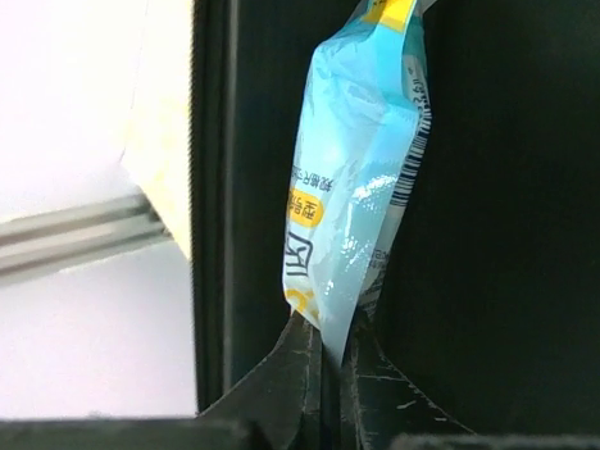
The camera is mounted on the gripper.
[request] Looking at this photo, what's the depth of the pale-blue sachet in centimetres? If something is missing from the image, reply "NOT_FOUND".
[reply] approximately 10.9 centimetres
